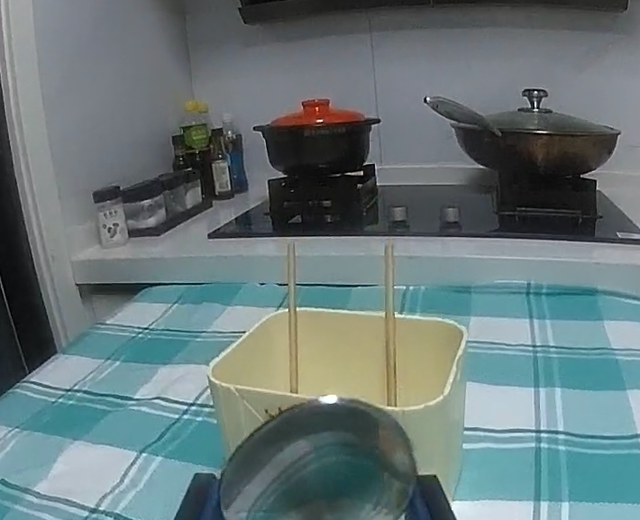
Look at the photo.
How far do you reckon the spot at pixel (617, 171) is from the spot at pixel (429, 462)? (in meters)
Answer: 1.125 m
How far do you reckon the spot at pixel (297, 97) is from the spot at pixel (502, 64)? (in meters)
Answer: 0.500 m
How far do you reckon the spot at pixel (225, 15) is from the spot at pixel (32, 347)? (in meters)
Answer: 0.926 m
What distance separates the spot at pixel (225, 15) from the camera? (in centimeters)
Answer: 132.1 cm
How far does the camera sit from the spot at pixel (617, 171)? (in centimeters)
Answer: 117.3 cm
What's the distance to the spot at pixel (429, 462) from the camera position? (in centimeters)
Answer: 31.4 cm
